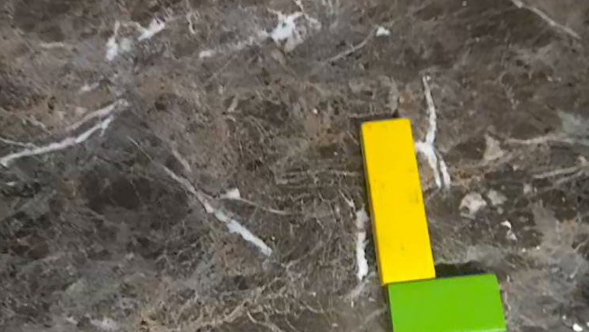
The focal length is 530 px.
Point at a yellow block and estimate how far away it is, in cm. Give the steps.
Pixel: (404, 252)
Opposite edges: (383, 120), (409, 281)
Apparent size = sqrt((409 - 383)^2 + (281 - 120)^2) = 163 px
True size: about 9.0 cm
Depth = focal length * true size / apparent size = 530 * 9.0 / 163 = 29.3 cm
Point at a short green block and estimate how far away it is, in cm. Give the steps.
Pixel: (446, 308)
Opposite edges: (391, 313), (502, 302)
Apparent size = sqrt((502 - 391)^2 + (313 - 302)^2) = 112 px
True size: about 6.0 cm
Depth = focal length * true size / apparent size = 530 * 6.0 / 112 = 28.4 cm
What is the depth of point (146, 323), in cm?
30.1
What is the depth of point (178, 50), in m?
0.353
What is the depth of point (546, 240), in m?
0.309
